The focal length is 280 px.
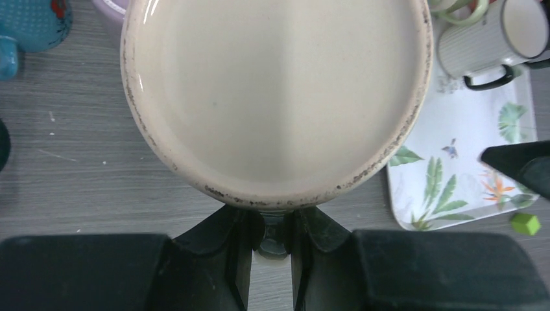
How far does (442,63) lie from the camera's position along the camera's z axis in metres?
0.430

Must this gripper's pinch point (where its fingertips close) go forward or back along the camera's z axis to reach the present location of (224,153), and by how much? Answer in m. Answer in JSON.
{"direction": "back", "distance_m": 0.055}

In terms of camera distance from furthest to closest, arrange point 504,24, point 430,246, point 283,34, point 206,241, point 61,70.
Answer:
point 504,24 > point 61,70 > point 283,34 > point 206,241 > point 430,246

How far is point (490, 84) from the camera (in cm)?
38.1

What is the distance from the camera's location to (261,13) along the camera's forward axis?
0.097m

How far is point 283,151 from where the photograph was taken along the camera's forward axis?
0.094 m

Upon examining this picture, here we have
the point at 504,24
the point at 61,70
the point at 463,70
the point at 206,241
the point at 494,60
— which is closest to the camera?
the point at 206,241

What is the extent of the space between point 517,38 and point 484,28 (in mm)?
38

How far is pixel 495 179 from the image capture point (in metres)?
0.456

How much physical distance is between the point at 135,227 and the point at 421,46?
0.308m

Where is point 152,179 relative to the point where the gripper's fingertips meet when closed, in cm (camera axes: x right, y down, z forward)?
(-13.2, 0.6, 15.7)

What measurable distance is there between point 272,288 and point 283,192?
0.955ft

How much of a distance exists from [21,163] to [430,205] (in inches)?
19.80

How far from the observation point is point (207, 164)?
0.307 ft

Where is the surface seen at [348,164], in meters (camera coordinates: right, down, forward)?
(0.024, 0.002, 0.091)

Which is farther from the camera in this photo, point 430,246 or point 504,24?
point 504,24

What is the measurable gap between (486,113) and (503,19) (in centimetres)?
16.9

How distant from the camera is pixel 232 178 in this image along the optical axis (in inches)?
3.65

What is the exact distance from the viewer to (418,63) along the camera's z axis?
91 mm

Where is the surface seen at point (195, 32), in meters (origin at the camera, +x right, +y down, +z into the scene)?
(-0.028, -0.044, 0.097)

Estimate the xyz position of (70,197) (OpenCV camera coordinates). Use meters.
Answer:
(-0.208, 0.041, 0.282)

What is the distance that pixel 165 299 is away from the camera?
0.142 feet

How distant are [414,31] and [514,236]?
0.550 meters

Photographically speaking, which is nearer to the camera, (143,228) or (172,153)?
(172,153)

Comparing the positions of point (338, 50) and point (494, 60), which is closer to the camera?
point (338, 50)

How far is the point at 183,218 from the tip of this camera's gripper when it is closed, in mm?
199

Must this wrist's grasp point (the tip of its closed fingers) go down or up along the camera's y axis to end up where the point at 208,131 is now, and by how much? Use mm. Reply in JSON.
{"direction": "up", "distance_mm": 26}
